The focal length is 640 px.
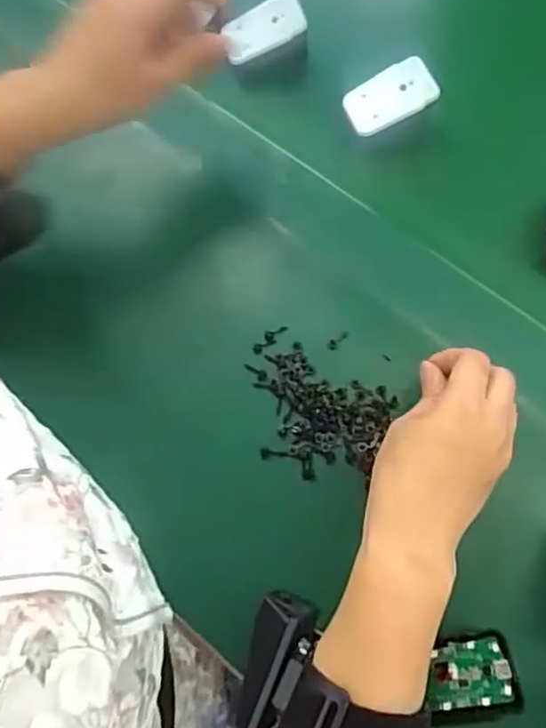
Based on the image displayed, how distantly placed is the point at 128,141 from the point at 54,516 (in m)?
0.31

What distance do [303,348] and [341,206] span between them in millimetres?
112

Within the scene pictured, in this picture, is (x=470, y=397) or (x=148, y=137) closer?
(x=470, y=397)

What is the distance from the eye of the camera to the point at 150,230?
18.60 inches

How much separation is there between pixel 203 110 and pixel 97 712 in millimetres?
400

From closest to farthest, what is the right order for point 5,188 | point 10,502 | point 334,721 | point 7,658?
point 7,658
point 10,502
point 334,721
point 5,188

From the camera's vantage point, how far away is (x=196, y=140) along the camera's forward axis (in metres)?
0.47

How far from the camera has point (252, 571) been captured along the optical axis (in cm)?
43.9

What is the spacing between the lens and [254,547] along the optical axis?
0.44 meters

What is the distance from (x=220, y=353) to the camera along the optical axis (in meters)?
0.45

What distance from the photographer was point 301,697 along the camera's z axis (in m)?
0.33

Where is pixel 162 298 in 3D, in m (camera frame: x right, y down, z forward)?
(-0.078, -0.049, 0.458)

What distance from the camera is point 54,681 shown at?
228 mm

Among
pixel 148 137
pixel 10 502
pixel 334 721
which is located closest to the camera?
pixel 10 502

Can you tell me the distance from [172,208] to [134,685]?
1.041ft

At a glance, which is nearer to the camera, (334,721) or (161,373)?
(334,721)

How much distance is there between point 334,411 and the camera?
1.422 ft

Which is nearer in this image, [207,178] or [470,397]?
[470,397]

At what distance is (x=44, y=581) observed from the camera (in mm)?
238

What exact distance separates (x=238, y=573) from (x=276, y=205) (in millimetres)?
258

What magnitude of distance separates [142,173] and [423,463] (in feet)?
0.98

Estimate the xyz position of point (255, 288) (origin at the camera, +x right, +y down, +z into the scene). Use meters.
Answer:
(-0.012, -0.056, 0.457)

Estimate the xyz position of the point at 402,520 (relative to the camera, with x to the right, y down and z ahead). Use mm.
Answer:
(66, 78, 330)
